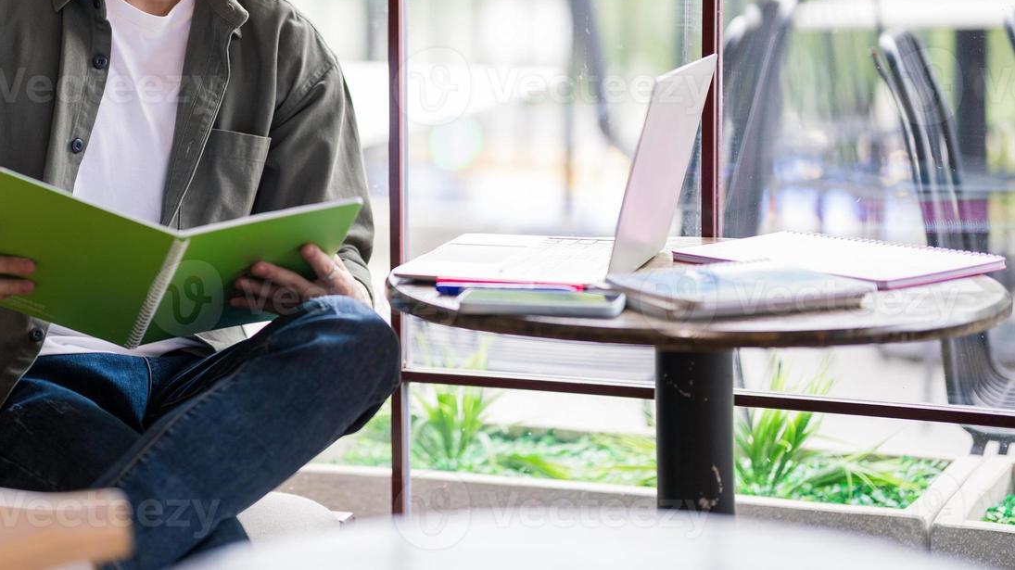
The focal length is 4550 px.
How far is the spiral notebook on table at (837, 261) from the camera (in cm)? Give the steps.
Endpoints: (672, 250), (1005, 267)
True size ≈ 34.0 cm
Size in pixels = √((1005 - 672)² + (267 - 250)²) = 333 px
Depth = focal length · true size / size in pixels = 4550 · 34.0 / 333 = 464.6 cm
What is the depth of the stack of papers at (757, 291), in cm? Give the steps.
Endpoints: (609, 287), (874, 287)
True size ≈ 26.1 cm
Size in pixels = 874 - 609 = 265 px
Depth = focal length · true size / size in pixels = 4550 · 26.1 / 265 = 448.1 cm
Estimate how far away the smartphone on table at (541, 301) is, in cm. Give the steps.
Endpoints: (458, 300), (625, 304)
True size ≈ 16.4 cm
Size in pixels = √((625 - 458)² + (304 - 300)²) = 167 px
Depth = focal length · true size / size in pixels = 4550 · 16.4 / 167 = 446.8 cm
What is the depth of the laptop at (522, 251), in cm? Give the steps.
Endpoints: (405, 280), (717, 56)
True size ≈ 38.9 cm
Size in pixels = √((717 - 405)² + (280 - 56)²) = 384 px
Depth = focal length · true size / size in pixels = 4550 · 38.9 / 384 = 460.9 cm
